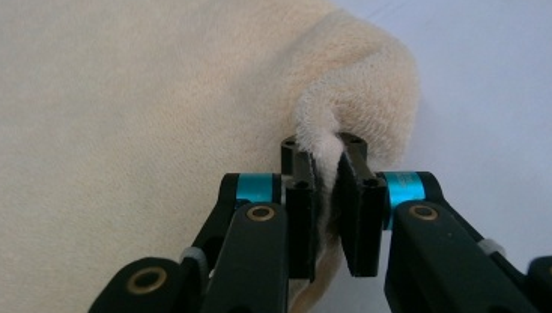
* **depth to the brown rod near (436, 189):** Brown rod not visible
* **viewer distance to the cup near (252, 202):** Not visible
* **towel position in the image:** (119, 119)
* **camera range to the point at (57, 74):** 16cm
* **Distance (the point at (411, 121), the point at (534, 72)):** 7cm
